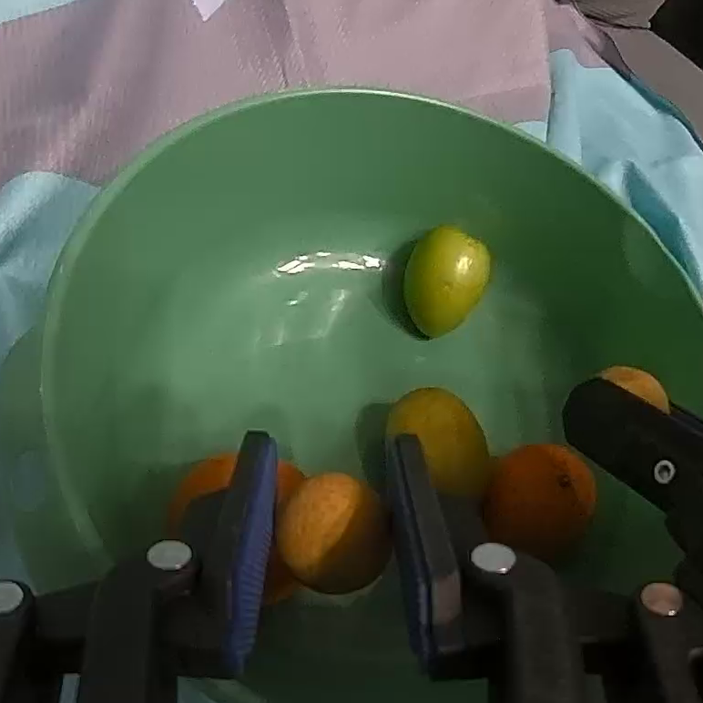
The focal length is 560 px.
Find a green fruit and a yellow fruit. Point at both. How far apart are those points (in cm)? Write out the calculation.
Green fruit: pixel (446, 279), depth ~ 21.7 cm
Yellow fruit: pixel (442, 436), depth ~ 17.4 cm
Gap in the image plane ~ 5.4 cm
Depth gap = 21.7 - 17.4 = 4.3 cm
Distance = sqrt(gap in the image plane**2 + depth gap**2) = sqrt(5.4**2 + 4.3**2) = 6.9 cm
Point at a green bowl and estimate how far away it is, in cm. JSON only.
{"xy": [191, 300], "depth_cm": 19.4}
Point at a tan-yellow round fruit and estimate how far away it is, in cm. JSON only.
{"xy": [337, 534], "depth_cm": 9.8}
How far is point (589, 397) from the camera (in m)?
0.129
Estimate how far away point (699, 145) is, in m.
0.435
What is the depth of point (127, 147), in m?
0.222
